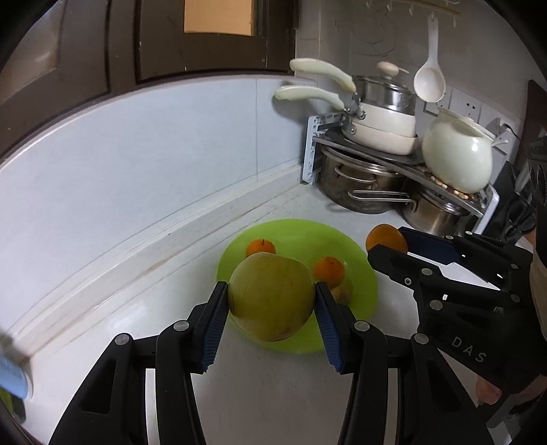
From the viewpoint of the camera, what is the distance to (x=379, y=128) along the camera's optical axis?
31.5 centimetres

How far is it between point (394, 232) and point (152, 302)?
29.8cm

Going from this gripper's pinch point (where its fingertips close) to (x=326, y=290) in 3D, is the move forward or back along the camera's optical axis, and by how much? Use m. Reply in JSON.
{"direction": "back", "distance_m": 0.026}

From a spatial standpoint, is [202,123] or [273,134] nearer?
[202,123]

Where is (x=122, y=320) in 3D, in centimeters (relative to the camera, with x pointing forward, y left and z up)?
(22.1, 20.8, -12.3)

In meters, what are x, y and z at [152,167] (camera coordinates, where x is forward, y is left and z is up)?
(0.237, 0.158, 0.087)

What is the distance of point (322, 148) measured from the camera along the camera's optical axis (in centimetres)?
40.2

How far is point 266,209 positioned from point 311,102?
0.865 feet

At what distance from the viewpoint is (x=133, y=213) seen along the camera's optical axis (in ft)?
0.804

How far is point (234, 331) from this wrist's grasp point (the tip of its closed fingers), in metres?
0.138

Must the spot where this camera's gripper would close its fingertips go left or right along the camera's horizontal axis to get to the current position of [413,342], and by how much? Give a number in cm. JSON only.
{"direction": "right", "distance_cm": 5.5}

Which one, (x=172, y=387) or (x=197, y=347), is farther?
(x=197, y=347)

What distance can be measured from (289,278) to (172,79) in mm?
333

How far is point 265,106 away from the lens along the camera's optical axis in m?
0.323

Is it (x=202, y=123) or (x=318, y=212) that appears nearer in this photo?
(x=202, y=123)

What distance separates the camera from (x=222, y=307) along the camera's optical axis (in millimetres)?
97

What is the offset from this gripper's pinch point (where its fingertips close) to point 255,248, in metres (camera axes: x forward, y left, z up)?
(0.151, 0.021, 0.014)

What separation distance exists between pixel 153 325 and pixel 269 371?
15.8 cm

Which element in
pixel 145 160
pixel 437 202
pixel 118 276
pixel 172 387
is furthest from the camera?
pixel 437 202

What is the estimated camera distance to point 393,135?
0.309 metres

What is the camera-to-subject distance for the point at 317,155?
44.4 cm

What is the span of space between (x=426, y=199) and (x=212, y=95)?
0.423 metres

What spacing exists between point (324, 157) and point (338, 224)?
0.466 feet

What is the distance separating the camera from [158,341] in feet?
0.205

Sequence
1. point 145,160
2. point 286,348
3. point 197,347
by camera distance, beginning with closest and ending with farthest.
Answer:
point 197,347 → point 286,348 → point 145,160

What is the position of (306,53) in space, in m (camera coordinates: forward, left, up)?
(0.348, -0.081, 0.409)

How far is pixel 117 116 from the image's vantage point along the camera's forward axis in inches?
6.50
